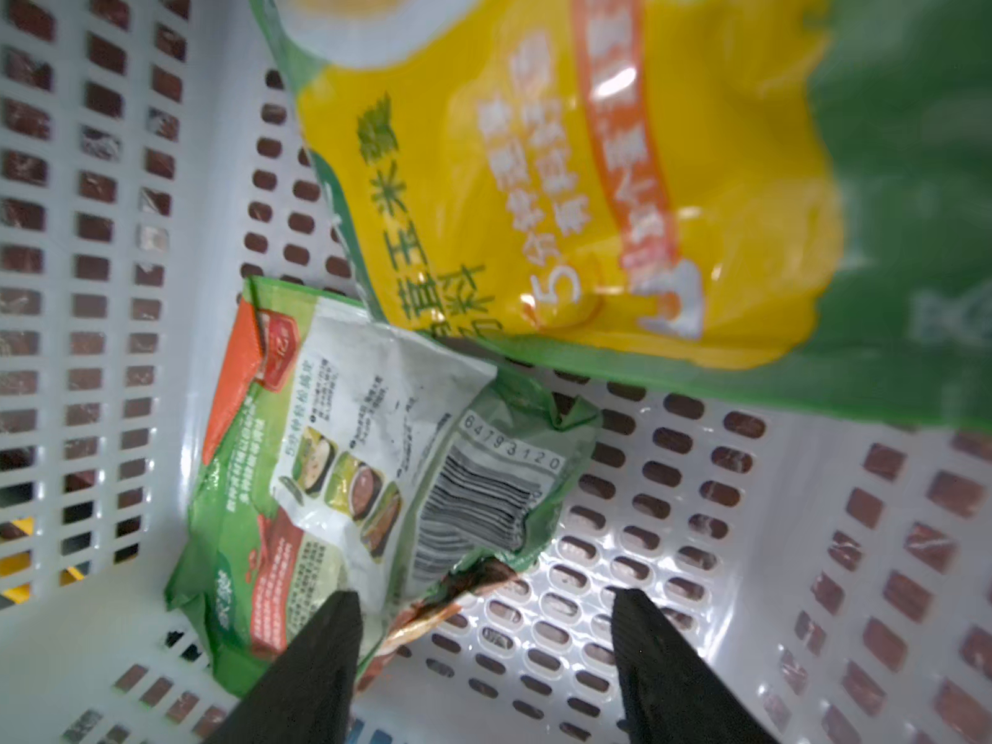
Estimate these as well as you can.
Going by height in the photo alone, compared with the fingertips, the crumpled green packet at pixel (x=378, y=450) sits higher.
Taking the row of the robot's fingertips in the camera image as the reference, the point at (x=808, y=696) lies below it.
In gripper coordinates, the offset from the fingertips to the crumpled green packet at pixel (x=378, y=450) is 3 cm left, 2 cm up and 3 cm forward.
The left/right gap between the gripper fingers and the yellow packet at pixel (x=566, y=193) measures 1 cm right.
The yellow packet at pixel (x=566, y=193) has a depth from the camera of 6 cm.
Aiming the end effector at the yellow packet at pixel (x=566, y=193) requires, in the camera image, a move up.
